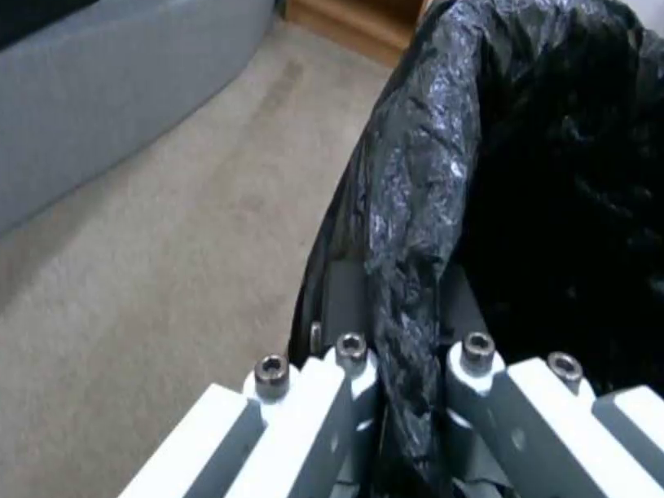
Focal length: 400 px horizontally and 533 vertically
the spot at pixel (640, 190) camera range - 18.6 centimetres
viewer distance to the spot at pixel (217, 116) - 82.1 centimetres
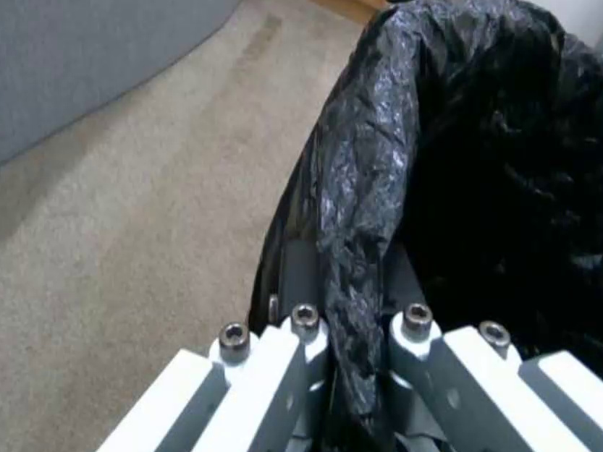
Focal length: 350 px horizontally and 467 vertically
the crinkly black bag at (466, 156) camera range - 18.9 centimetres
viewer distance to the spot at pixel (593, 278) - 19.6 centimetres
